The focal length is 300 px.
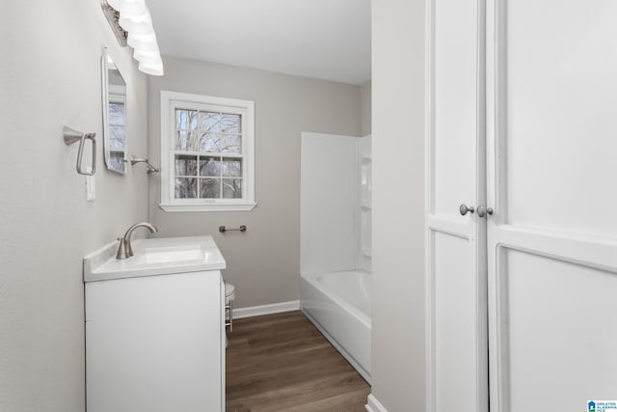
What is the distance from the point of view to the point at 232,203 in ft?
9.80

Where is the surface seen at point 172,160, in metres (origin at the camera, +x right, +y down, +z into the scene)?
(-1.27, -0.42, 2.80)

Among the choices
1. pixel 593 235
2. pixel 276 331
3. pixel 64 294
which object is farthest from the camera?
pixel 276 331

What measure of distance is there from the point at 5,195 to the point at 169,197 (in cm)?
217

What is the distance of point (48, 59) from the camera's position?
921mm

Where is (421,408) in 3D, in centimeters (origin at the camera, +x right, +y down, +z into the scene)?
(48, 86, 128)

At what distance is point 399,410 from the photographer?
56.2 inches

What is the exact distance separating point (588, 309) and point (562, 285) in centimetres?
7

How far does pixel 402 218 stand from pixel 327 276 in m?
1.96

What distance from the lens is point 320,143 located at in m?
3.29

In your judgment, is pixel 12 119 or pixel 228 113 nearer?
pixel 12 119

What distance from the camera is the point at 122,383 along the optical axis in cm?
123

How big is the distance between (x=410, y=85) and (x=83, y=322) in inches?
65.9

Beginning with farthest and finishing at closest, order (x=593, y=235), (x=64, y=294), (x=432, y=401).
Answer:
(x=432, y=401) > (x=64, y=294) > (x=593, y=235)

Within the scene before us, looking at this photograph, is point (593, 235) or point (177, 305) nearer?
point (593, 235)

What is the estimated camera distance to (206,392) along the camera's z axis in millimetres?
1338

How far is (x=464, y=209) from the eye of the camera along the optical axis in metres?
0.99

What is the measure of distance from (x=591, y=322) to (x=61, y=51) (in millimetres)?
1708

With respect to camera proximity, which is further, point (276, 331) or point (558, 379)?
point (276, 331)

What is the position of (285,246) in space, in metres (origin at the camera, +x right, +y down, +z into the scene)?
(-0.24, 0.43, 3.20)

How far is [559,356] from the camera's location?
776mm

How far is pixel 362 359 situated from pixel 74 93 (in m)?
2.07

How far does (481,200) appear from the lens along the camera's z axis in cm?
97
